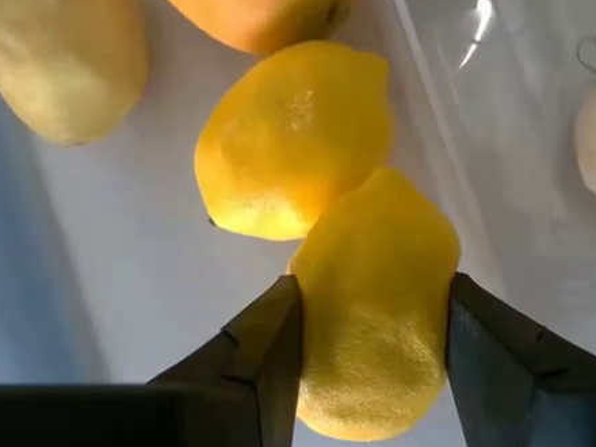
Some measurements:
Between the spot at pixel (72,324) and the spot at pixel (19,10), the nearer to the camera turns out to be the spot at pixel (19,10).
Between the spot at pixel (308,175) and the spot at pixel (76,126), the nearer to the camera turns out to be the spot at pixel (308,175).
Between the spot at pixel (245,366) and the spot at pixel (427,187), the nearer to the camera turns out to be the spot at pixel (245,366).
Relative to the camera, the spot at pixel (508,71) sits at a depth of 13.6cm.
